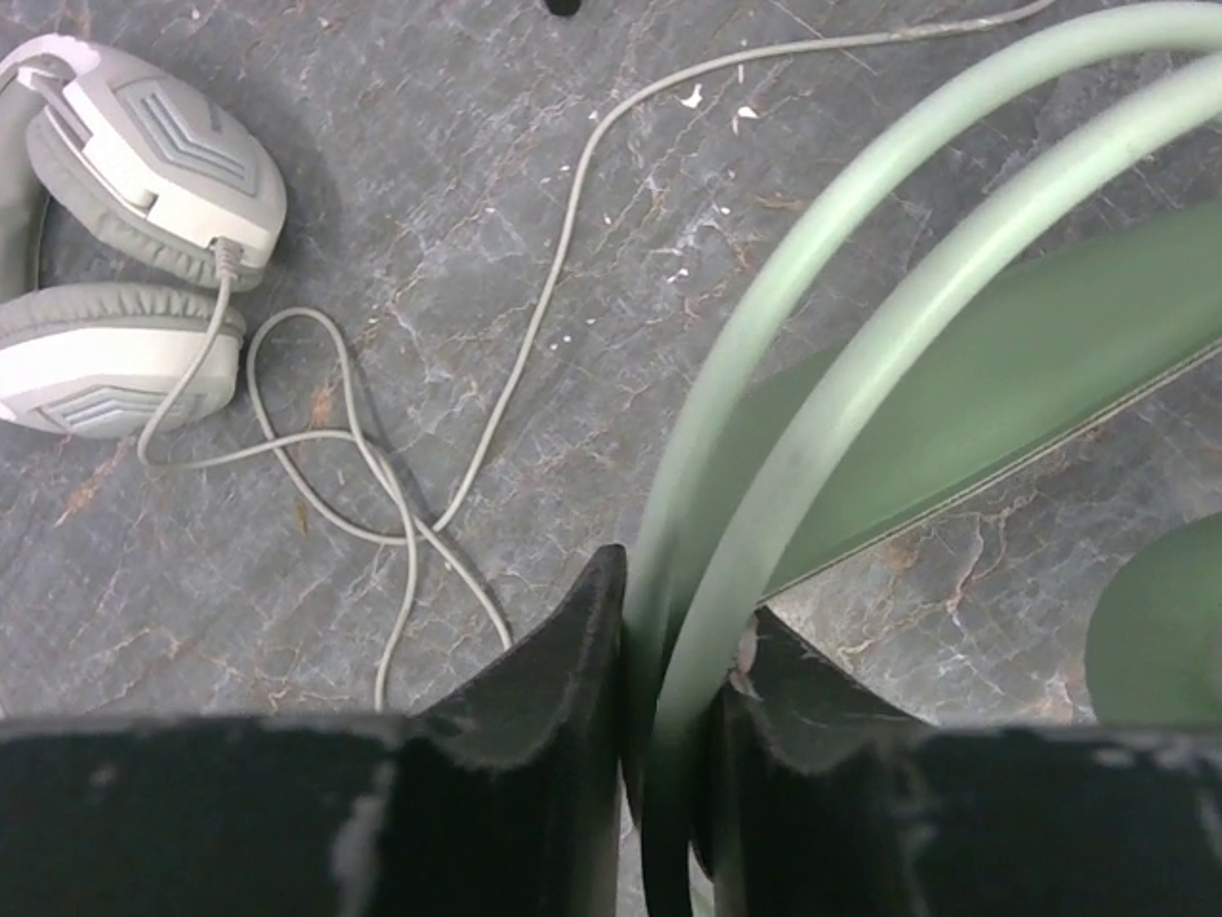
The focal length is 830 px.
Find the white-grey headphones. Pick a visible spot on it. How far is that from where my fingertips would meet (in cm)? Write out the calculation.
Where the fingertips would meet: at (664, 564), depth ≈ 14.9 cm
White-grey headphones: at (92, 128), depth ≈ 32.4 cm
Forward = object depth − fingertip depth = 32.4 − 14.9 = 17.5 cm
Right of the fingertips ≈ -22.9 cm
Down from the fingertips ≈ -15.0 cm
Total distance = √(forward² + right² + down²) = √(17.5² + (-22.9)² + (-15.0)²) = 32.5 cm
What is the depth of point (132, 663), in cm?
44.4
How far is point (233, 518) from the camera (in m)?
0.425
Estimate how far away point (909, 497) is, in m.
0.099
